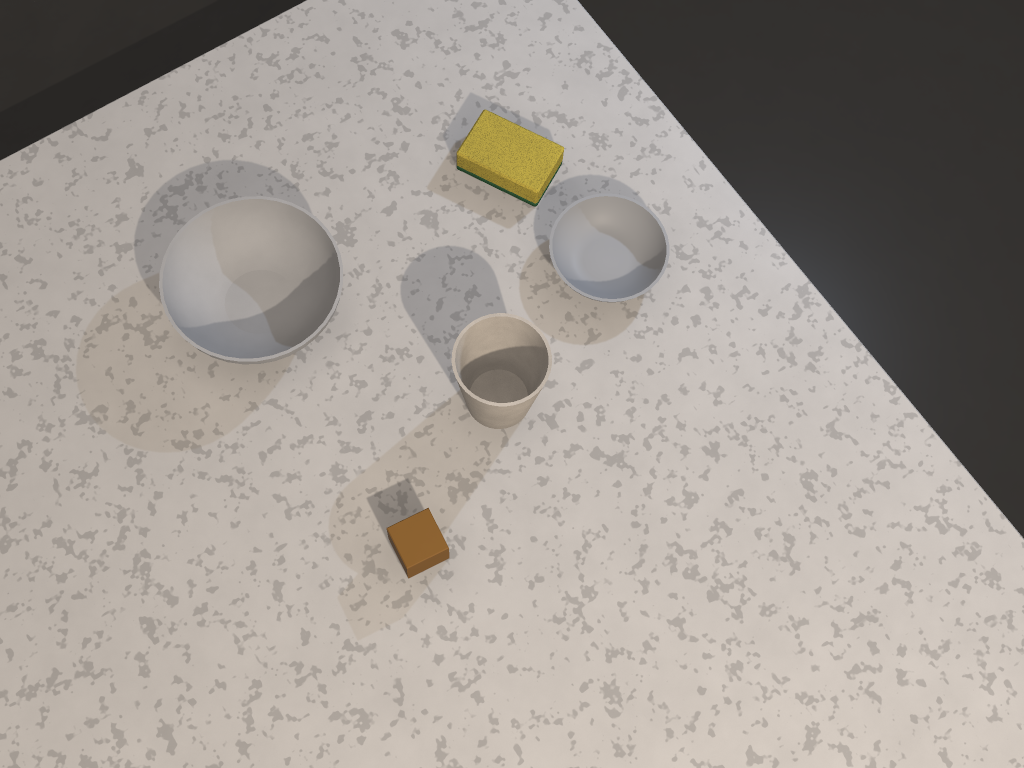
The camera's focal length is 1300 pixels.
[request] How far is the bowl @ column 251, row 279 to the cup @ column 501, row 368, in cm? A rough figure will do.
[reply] 25 cm
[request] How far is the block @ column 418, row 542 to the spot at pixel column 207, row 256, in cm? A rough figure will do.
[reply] 34 cm
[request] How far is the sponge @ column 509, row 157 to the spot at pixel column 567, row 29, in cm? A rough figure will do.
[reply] 18 cm
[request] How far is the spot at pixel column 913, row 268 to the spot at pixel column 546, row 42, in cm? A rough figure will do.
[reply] 86 cm
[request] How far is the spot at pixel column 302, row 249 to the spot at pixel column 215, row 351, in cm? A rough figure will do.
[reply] 13 cm
